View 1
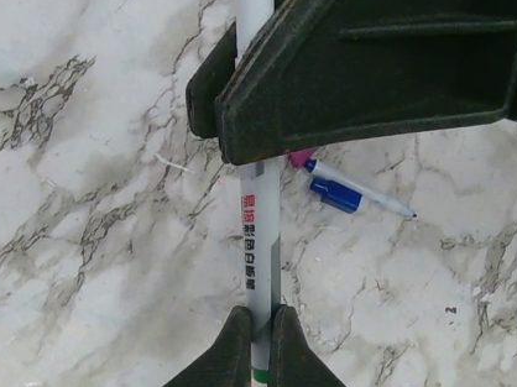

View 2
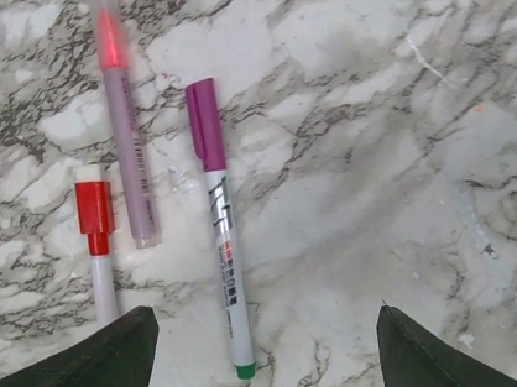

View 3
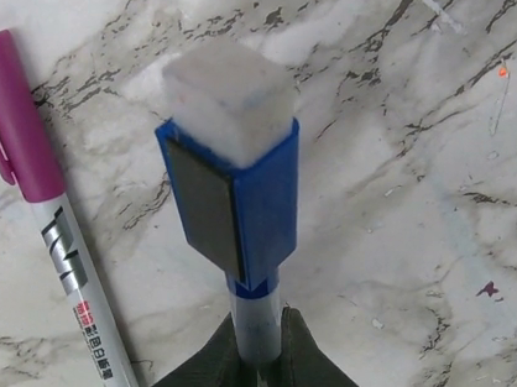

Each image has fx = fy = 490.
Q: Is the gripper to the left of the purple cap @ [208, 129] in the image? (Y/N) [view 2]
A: N
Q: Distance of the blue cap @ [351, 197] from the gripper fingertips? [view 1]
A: 0.18 m
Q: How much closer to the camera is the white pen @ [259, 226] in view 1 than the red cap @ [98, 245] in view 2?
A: 0.09 m
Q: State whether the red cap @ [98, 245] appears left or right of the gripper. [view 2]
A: Left
